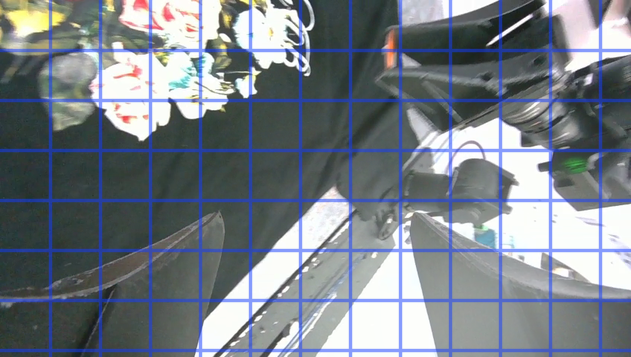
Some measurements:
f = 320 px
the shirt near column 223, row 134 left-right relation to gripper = Left
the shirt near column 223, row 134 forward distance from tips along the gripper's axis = 4.8 inches
